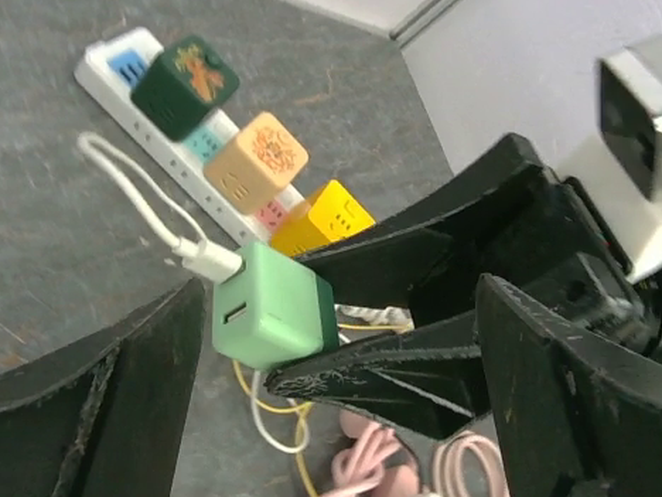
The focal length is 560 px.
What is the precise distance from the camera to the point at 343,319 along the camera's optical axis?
1.688 feet

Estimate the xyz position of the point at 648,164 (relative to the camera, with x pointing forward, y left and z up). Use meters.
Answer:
(0.178, -0.105, 0.027)

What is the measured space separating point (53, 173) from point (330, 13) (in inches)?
20.77

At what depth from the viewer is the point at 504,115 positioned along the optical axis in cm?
81.5

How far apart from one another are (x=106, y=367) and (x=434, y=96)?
0.870 metres

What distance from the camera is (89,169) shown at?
0.434 meters

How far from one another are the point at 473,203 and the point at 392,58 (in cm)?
69.4

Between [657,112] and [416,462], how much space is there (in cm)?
44.1

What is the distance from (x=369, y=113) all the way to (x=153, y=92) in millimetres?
369

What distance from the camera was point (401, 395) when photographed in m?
0.219

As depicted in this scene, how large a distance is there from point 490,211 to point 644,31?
623 mm

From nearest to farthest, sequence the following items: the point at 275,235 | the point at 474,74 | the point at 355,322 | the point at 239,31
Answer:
1. the point at 275,235
2. the point at 355,322
3. the point at 239,31
4. the point at 474,74

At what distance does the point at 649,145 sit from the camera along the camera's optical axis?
0.559 feet

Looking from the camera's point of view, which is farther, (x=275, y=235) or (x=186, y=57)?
(x=275, y=235)

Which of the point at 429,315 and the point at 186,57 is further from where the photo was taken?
the point at 186,57

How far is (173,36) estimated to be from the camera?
1.813 feet

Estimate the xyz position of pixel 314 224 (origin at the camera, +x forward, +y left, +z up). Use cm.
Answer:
(44.7, 1.3, 2.0)

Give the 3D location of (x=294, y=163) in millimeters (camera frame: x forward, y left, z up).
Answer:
(459, 30, 71)

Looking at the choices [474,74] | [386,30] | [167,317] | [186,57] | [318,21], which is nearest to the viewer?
[167,317]

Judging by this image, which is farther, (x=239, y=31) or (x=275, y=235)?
(x=239, y=31)

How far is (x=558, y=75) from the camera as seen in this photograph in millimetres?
757

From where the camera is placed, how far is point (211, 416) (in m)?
0.420

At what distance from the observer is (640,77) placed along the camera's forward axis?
170 mm
